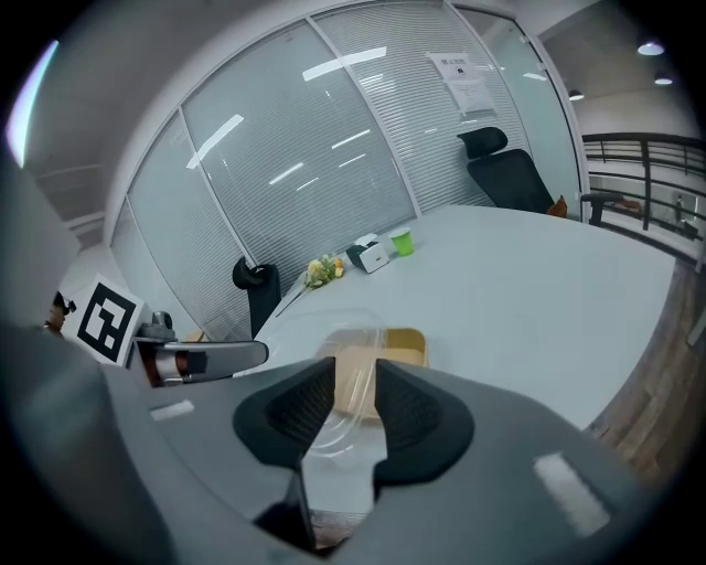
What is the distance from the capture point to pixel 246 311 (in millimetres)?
1165

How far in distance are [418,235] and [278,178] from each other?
823 mm

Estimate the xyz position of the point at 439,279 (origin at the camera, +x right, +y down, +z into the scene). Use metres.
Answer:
(0.175, 0.000, 0.330)

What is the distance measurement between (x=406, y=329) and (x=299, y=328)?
32.0cm

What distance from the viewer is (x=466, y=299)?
0.248 metres

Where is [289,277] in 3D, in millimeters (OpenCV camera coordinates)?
(-442, -16, 1054)

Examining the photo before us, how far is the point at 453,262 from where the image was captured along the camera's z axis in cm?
35.7

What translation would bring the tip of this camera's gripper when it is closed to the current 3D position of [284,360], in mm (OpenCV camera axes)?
(-151, 122, 219)

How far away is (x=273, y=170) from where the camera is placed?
795 millimetres

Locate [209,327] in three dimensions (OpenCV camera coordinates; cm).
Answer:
(-140.6, 45.1, 125.2)

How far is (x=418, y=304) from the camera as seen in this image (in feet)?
0.986

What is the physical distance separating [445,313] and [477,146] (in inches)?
38.55

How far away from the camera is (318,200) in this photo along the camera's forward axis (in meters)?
0.871

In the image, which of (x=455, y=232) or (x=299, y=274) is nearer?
(x=455, y=232)

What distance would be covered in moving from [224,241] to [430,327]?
1.291 meters

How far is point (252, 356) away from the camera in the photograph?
5.28 inches

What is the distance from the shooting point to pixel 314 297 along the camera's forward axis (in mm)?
564

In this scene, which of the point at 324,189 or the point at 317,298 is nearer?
the point at 317,298

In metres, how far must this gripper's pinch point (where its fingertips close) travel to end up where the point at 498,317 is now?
0.221

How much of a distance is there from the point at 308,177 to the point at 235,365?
966 mm

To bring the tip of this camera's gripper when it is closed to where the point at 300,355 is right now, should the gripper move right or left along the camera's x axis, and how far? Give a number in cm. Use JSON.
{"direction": "left", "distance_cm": 11.0}

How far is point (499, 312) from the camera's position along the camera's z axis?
19.3 centimetres

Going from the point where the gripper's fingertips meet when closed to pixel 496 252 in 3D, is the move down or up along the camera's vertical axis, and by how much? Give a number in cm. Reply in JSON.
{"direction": "up", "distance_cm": 11.4}

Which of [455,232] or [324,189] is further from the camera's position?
[324,189]

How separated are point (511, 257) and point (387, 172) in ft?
2.568

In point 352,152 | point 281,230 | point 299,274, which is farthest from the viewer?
point 299,274

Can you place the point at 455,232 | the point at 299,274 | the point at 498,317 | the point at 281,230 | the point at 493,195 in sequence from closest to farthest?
the point at 498,317
the point at 455,232
the point at 493,195
the point at 281,230
the point at 299,274
